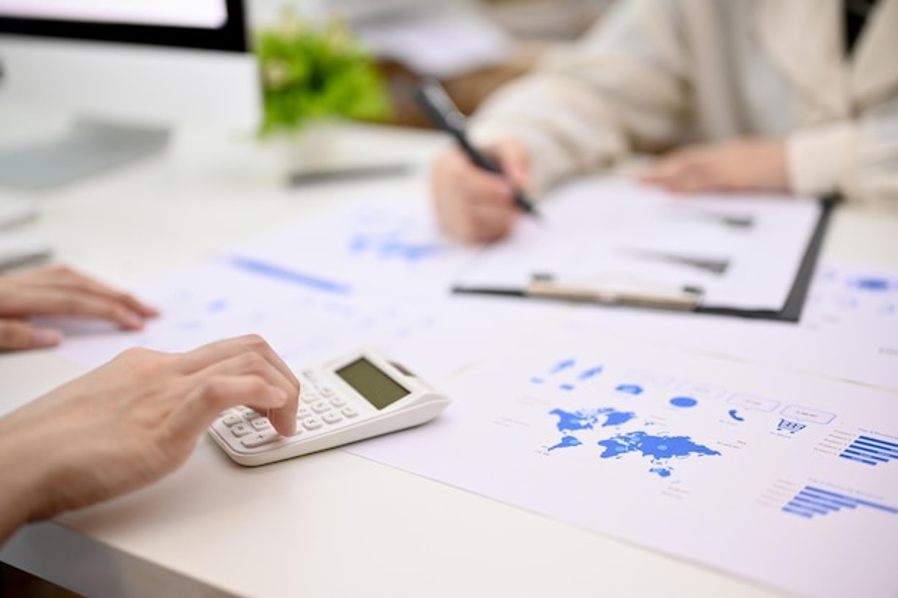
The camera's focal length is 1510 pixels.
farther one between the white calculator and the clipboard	The clipboard.
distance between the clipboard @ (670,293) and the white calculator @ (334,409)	0.25 metres.
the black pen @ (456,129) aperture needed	0.01 metres.
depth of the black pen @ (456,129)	1.10 metres.
